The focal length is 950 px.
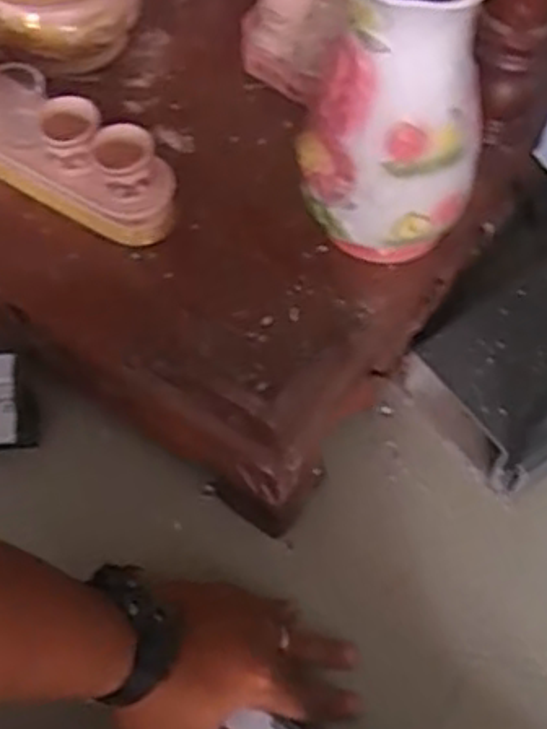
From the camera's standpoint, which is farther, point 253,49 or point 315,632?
point 253,49

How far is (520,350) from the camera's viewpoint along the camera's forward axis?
27.59 inches

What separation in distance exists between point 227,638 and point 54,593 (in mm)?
158

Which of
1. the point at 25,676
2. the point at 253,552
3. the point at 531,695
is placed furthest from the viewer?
the point at 253,552

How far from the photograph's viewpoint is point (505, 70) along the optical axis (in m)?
0.662

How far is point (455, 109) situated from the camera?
55.0 centimetres

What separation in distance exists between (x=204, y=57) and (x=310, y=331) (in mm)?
294

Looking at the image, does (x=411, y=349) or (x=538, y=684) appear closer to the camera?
(x=538, y=684)

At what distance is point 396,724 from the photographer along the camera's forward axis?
62.3cm

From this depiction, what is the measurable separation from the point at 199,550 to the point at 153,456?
0.077 m

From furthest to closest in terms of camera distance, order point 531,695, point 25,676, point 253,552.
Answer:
point 253,552 → point 531,695 → point 25,676

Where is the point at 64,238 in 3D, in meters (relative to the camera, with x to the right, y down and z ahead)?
(-0.150, -0.091, 0.688)

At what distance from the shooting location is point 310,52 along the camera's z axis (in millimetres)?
716

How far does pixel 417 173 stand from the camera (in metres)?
0.580

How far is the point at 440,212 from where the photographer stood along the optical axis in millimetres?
618

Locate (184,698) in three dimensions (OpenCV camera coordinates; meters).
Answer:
(-0.051, 0.192, 0.561)

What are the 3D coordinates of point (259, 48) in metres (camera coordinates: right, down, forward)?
(-0.011, -0.249, 0.739)

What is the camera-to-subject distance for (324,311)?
2.057 ft

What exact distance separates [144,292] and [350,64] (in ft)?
0.728

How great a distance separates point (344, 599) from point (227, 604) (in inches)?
4.18

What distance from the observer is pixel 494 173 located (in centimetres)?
72.6

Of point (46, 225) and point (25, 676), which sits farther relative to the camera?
point (46, 225)

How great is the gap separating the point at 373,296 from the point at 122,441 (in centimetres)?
21.6
